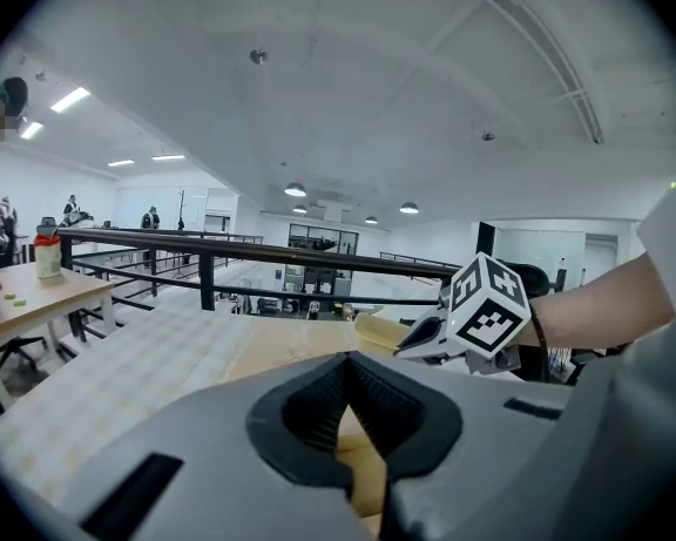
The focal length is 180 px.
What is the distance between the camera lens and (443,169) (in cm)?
366.5

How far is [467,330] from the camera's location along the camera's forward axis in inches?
5.76

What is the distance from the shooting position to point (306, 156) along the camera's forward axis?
3990mm

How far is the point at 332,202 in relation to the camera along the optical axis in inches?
244.62

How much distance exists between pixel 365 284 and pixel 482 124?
7022 millimetres

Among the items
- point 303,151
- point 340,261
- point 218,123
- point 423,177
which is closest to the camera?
point 340,261

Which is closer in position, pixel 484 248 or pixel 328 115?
pixel 328 115

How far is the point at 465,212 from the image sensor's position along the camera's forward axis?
3900 millimetres

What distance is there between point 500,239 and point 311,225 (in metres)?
6.673

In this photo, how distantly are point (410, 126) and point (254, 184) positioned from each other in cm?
431.2

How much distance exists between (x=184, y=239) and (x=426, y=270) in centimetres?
131.9

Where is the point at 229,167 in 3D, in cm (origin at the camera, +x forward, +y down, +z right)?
(307.1, -215.0, -229.7)

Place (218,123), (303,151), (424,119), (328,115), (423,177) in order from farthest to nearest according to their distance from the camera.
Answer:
(423,177) → (303,151) → (328,115) → (424,119) → (218,123)

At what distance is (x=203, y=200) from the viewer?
422.8 centimetres

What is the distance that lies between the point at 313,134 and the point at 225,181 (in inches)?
85.18

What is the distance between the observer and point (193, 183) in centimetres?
407.6

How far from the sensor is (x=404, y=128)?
268.1cm

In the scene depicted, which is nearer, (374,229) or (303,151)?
(303,151)

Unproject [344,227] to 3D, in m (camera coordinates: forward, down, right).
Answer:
(7.192, -1.806, 0.263)

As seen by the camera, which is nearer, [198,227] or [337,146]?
[337,146]

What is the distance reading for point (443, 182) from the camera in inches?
163.15

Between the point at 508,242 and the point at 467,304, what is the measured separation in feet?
20.766

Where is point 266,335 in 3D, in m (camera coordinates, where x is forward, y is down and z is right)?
(0.532, 0.208, -0.227)
